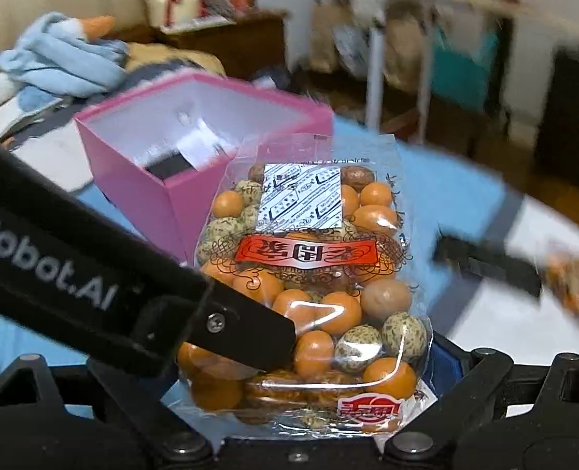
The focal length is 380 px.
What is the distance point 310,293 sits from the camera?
130 millimetres

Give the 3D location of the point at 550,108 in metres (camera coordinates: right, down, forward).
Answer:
(0.960, -0.476, 1.128)

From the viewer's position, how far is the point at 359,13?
48.93 inches

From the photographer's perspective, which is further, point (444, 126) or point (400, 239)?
point (444, 126)

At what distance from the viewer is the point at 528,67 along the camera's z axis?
1247 mm

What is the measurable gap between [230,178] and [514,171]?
4.723ft

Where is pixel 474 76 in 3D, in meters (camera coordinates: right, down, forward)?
(0.708, -0.614, 1.269)

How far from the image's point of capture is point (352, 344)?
0.378ft

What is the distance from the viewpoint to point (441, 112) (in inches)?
60.57

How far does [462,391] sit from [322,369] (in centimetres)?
4.8

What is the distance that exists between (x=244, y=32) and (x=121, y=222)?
0.986 m

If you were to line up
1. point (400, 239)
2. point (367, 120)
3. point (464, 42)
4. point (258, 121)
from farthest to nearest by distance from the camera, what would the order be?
point (464, 42), point (367, 120), point (258, 121), point (400, 239)

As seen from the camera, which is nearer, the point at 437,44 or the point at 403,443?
the point at 403,443

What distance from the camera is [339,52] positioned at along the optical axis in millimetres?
1596

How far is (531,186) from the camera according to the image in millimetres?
1215

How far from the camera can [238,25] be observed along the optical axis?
1139mm

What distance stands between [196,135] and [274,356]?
1.779 feet

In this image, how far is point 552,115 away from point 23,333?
159.1cm

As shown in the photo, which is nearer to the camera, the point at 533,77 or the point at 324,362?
the point at 324,362

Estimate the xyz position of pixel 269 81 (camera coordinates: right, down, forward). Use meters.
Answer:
(-0.068, -0.506, 1.193)

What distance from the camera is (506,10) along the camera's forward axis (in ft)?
2.041

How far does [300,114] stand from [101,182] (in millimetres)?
279

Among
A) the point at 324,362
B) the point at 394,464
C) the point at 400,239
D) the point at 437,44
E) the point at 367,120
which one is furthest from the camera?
the point at 437,44
